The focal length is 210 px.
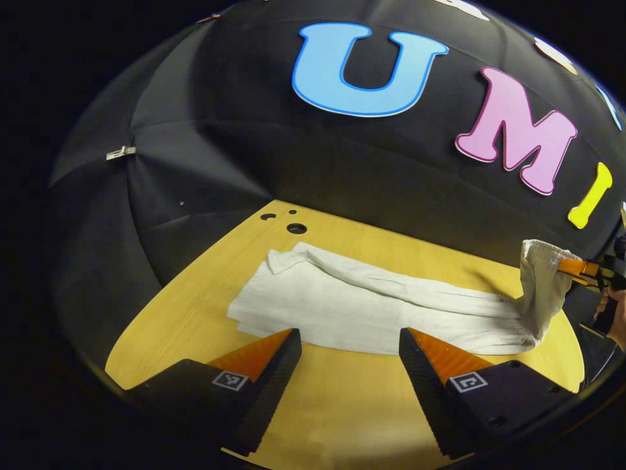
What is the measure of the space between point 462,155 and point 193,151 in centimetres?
72.9

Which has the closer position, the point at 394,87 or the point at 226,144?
the point at 394,87

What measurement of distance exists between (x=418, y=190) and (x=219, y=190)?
0.594 meters

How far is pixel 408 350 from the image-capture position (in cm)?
10.3

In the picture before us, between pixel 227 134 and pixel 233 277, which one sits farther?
pixel 227 134

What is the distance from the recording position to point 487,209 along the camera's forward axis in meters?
0.415

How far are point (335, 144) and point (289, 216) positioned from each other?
0.271 metres

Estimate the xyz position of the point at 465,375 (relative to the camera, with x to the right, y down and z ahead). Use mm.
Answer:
(62, 71, 52)

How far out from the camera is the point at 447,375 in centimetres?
6.1

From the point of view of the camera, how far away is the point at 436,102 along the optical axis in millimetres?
298

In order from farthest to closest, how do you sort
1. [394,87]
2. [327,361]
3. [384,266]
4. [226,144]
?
[226,144] > [384,266] > [394,87] > [327,361]

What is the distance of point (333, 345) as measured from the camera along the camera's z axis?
268 mm

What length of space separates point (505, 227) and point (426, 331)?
0.448 meters

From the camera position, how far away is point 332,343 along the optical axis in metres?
0.272

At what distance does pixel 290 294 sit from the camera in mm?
356

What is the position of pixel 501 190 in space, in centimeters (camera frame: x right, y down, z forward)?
(47.4, -13.9, 36.1)

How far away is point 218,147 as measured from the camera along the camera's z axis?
1.761ft
